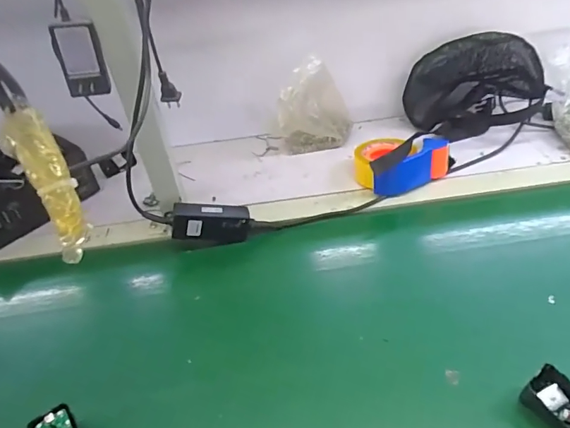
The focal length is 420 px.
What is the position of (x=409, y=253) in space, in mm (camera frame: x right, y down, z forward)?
(197, 63, 671)

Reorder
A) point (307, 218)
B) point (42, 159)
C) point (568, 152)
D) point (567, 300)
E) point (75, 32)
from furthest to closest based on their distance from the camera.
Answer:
point (568, 152) > point (307, 218) > point (567, 300) > point (75, 32) > point (42, 159)

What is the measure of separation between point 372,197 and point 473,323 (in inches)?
9.82

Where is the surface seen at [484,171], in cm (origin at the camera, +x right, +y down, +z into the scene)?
(35.1, -7.4, 74.5)

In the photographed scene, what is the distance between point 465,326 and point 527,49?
0.503 meters

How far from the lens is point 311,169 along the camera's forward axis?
0.826 metres

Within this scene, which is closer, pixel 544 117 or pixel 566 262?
pixel 566 262

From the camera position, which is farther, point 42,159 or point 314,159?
point 314,159

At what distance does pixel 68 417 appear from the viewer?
1.478ft

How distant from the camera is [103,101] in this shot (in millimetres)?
621

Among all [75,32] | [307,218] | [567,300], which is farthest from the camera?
[307,218]

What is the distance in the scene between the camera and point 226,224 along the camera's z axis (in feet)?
2.131

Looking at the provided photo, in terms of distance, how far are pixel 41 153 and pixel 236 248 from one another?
0.475m

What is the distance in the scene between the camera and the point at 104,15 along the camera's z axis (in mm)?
494

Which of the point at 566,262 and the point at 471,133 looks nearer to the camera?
the point at 566,262

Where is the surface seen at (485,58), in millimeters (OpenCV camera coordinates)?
(380, -294, 800)

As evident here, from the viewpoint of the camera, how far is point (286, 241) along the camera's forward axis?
681 mm

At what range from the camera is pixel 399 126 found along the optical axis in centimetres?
91.3

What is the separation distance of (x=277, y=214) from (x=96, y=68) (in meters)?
0.329

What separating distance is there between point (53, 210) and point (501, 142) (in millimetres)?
833

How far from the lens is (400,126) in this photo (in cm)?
91.6

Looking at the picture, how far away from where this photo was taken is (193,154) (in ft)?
2.881

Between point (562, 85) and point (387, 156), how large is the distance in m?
0.434
